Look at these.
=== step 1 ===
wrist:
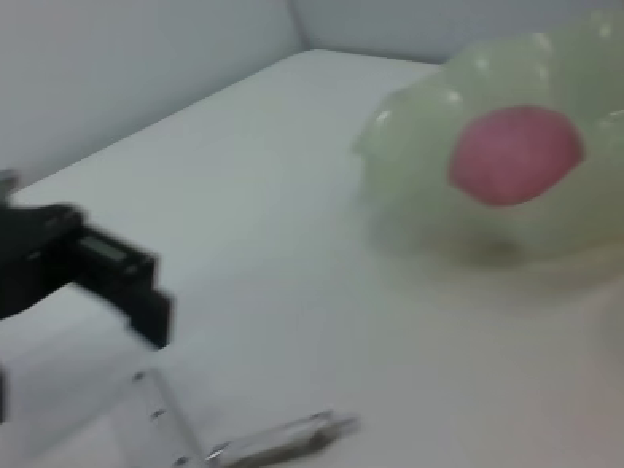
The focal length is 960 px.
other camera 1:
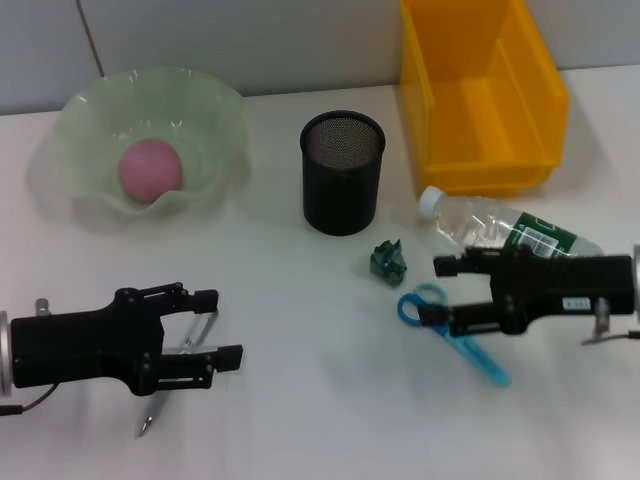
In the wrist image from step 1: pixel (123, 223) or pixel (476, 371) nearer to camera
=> Pixel (476, 371) is closest.
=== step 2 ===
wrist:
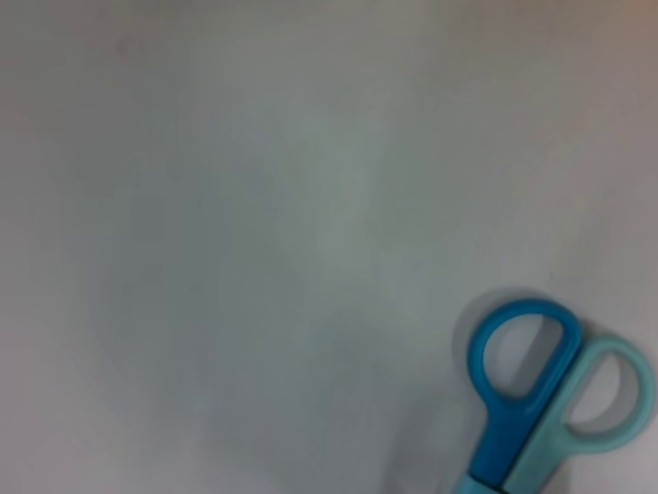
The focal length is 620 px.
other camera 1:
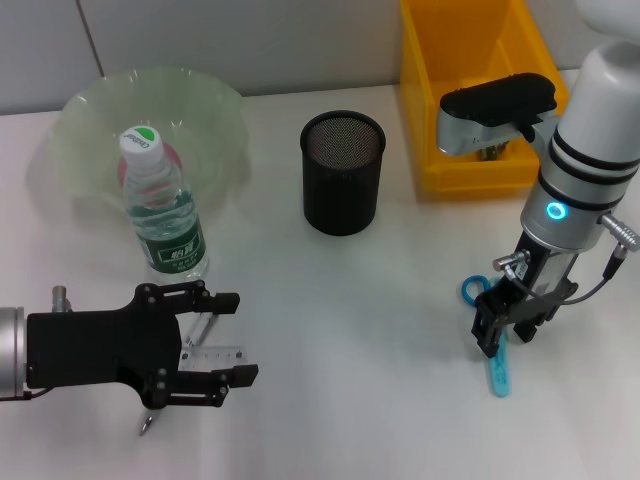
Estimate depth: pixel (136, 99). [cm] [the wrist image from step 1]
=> Roughly 87.9 cm.
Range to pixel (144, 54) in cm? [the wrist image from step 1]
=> Around 87.0 cm.
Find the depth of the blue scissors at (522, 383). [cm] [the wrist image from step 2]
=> Somewhere near 18.0 cm.
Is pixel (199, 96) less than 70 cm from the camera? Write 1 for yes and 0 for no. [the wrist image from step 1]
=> 0
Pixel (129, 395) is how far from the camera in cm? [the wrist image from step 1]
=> Looks like 47.9 cm.
